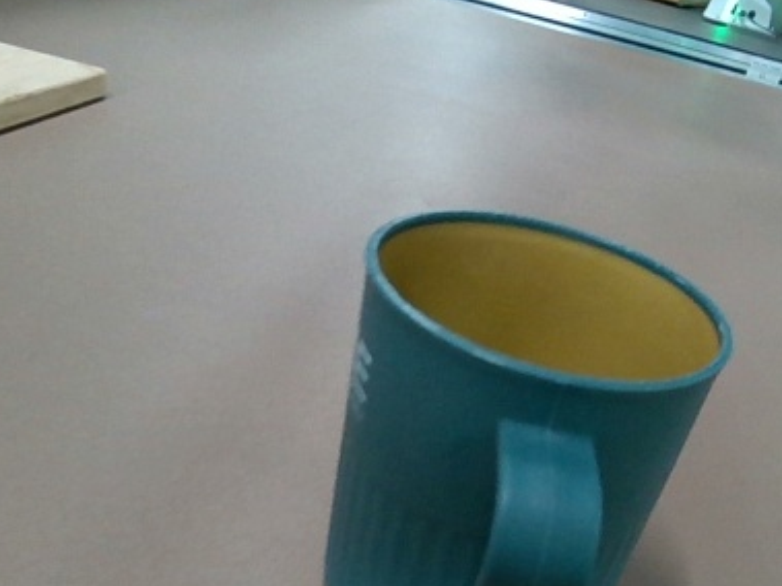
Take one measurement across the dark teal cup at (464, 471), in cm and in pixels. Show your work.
Physical size: about 6.8 cm
Endpoints: (348, 415), (630, 552)
Apparent size = sqrt((630 - 348)^2 + (552 - 415)^2) = 314 px
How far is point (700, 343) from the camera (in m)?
0.175
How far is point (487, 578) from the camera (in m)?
0.133
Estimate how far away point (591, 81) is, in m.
1.003
